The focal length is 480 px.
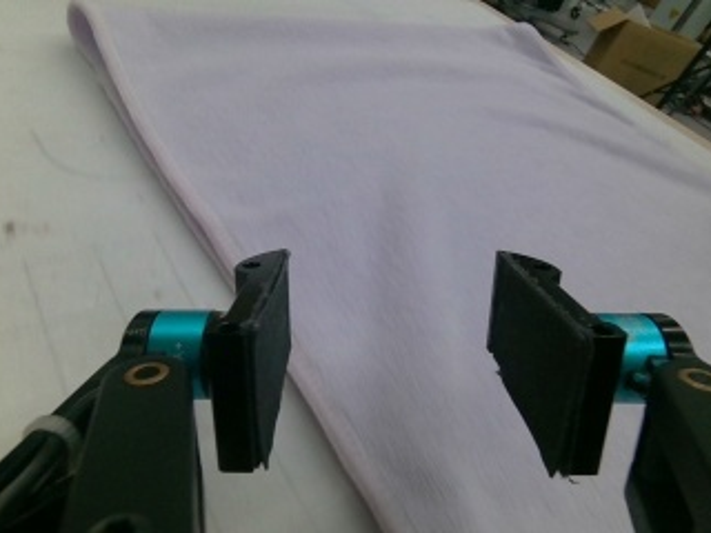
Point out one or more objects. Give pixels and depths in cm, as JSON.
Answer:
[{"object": "towel", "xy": [407, 143], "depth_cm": 26.4}]

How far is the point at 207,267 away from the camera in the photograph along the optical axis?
0.532ft

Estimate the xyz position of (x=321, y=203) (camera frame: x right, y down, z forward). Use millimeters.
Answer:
(-15, -27, 205)

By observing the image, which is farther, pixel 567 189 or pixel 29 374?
pixel 567 189

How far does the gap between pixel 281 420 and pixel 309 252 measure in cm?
6.9

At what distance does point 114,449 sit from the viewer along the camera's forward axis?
54 millimetres

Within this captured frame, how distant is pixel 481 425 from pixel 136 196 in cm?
14.4

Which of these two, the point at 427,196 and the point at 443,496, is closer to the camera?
the point at 443,496

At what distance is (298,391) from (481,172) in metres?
0.176

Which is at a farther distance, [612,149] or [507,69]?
[507,69]

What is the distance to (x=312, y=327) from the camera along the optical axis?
15.8 centimetres

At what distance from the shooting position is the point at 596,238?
9.93 inches

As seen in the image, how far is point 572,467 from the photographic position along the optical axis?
7.6cm

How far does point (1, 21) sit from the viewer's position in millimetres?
232

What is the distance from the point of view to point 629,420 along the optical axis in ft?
0.560

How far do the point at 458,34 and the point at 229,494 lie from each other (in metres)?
0.419

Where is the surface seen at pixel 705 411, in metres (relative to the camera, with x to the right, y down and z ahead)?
(0.044, 0.018, 0.061)

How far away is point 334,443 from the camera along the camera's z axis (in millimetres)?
132
